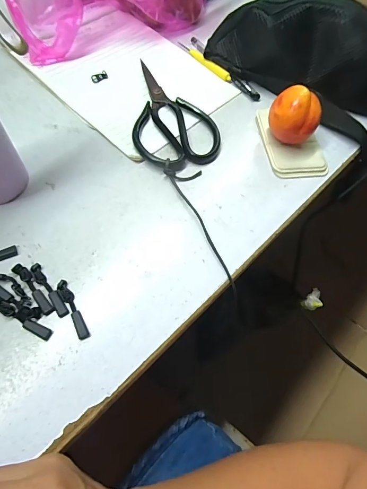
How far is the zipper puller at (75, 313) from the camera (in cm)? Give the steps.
Opposite edges: (60, 281), (86, 339)
Actual size across the line of sight ≈ 5.6 cm
Apparent size = √((86 − 60)² + (339 − 281)²) = 64 px
Focal length ≈ 320 px
Distance from the camera = focal length × actual size ÷ apparent size = 320 × 5.6 ÷ 64 = 28.0 cm
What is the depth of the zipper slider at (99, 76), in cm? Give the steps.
Opposite edges: (91, 80), (107, 74)
Actual size across the line of sight ≈ 2.2 cm
Apparent size = √((107 − 91)² + (80 − 74)²) = 17 px
Distance from the camera = focal length × actual size ÷ apparent size = 320 × 2.2 ÷ 17 = 41.4 cm
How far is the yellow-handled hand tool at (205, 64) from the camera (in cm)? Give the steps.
Opposite edges: (178, 42), (231, 80)
Actual size across the line of sight ≈ 9.3 cm
Apparent size = √((231 − 178)² + (80 − 42)²) = 65 px
Distance from the camera = focal length × actual size ÷ apparent size = 320 × 9.3 ÷ 65 = 45.8 cm
